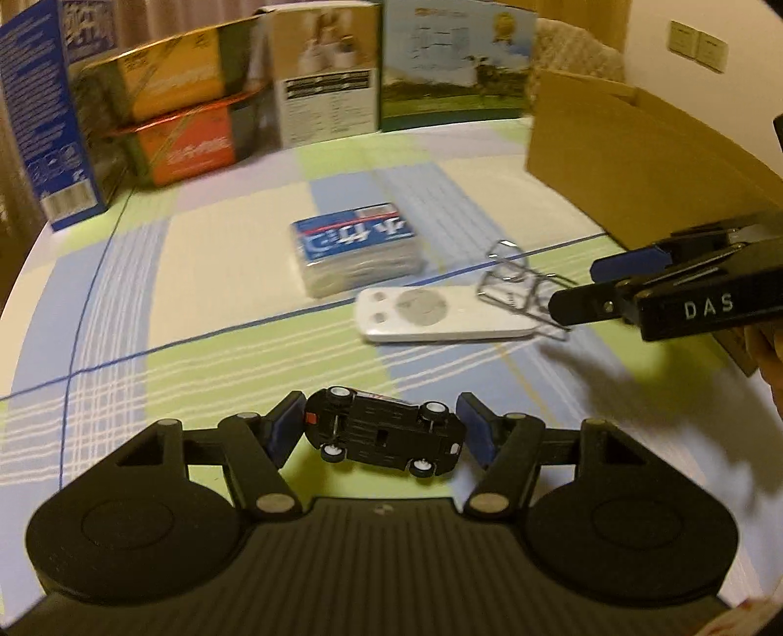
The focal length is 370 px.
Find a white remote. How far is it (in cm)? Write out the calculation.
Pixel: (387, 314)
Opposite edges: (354, 315), (513, 312)
Span in pixels = sqrt((513 - 354)**2 + (315 - 312)**2) = 159 px
Actual span ~ 9.8 cm
Distance from the camera = focal length * actual span / span in pixels = 370 * 9.8 / 159 = 22.8 cm
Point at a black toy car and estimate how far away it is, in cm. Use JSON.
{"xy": [362, 427], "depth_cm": 13.7}
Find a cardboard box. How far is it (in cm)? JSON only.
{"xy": [322, 45], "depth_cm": 33.1}
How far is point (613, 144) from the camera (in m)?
0.255
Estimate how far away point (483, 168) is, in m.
0.380
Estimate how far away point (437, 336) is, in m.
0.210
